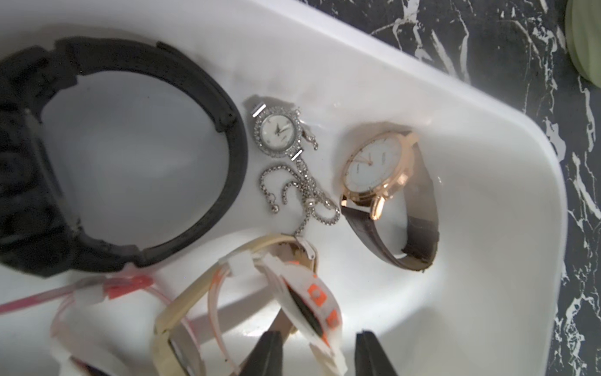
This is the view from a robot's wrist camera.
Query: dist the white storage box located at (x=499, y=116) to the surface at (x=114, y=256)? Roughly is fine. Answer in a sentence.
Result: The segment joining the white storage box located at (x=499, y=116) and the surface at (x=114, y=256) has a length of 159 mm.
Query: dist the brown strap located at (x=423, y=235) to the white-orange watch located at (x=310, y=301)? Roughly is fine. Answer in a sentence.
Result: The segment joining the brown strap located at (x=423, y=235) and the white-orange watch located at (x=310, y=301) has a length of 86 mm.
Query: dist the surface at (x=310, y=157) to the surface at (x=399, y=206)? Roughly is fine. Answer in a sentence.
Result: The segment joining the surface at (x=310, y=157) and the surface at (x=399, y=206) has a length of 65 mm.
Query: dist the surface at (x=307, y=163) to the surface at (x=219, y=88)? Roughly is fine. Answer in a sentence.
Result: The segment joining the surface at (x=307, y=163) and the surface at (x=219, y=88) has a length of 54 mm.
